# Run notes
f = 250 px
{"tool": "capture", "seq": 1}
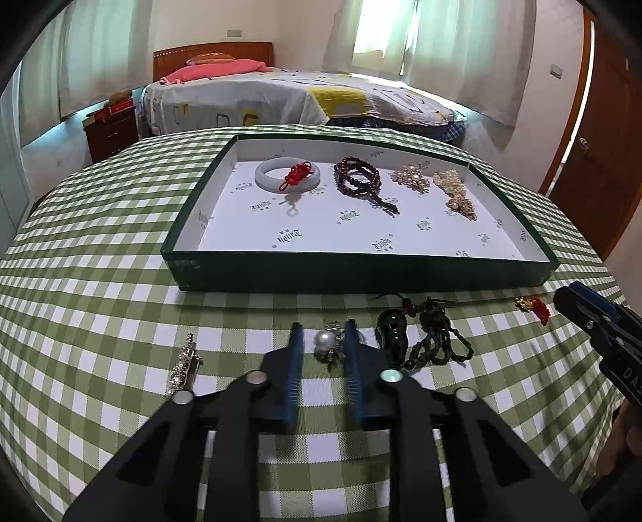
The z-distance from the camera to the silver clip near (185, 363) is 0.101 m.
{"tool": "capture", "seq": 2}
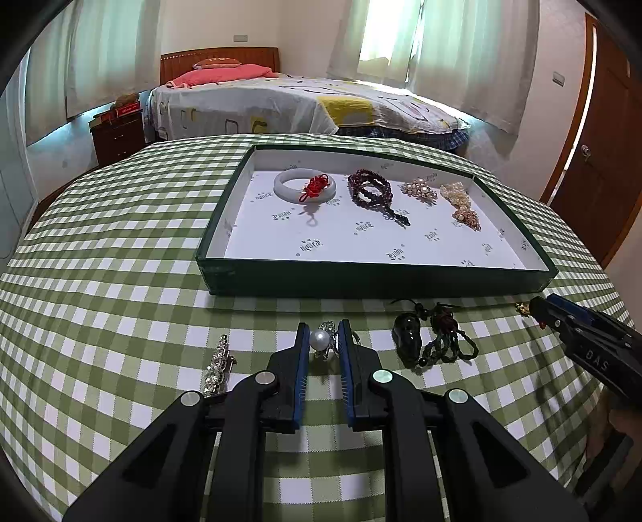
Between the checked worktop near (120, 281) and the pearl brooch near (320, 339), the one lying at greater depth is the checked worktop.
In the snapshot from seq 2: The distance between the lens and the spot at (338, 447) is 0.100 m.
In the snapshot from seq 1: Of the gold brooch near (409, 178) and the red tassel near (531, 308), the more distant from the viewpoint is the gold brooch.
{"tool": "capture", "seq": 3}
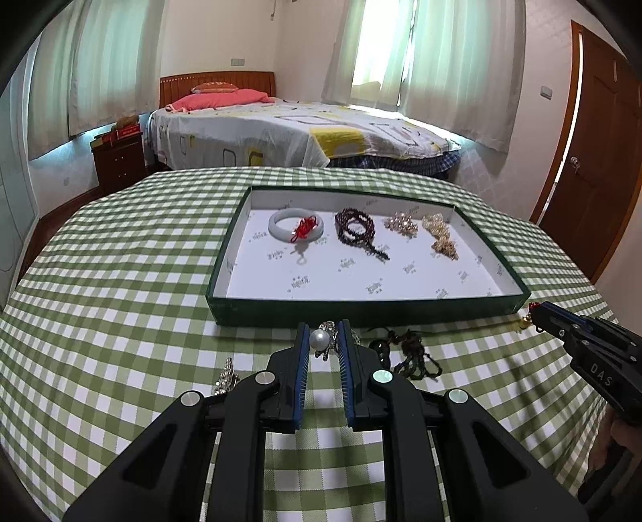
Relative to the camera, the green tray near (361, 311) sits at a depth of 0.185 m.
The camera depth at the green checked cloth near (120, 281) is 0.200 m.
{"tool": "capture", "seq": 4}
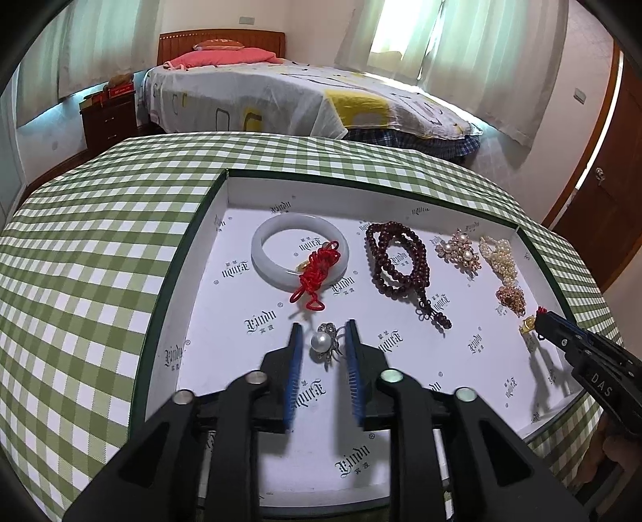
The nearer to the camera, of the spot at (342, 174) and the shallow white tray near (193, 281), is the shallow white tray near (193, 281).
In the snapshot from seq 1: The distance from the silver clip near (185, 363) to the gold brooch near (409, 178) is 0.283 m.
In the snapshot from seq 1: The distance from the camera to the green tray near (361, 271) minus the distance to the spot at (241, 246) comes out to -0.033 m.
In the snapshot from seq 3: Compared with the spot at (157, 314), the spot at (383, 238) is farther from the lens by 0.130 m.
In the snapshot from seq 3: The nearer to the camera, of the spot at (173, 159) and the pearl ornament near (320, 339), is the pearl ornament near (320, 339).
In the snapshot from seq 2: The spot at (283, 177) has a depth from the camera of 0.267 m.
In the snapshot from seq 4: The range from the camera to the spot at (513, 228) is 0.234 m.
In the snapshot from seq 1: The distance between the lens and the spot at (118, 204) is 0.196 m.
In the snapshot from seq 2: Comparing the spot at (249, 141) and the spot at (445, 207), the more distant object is the spot at (249, 141).
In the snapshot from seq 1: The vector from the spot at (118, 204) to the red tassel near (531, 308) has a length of 0.432 m.
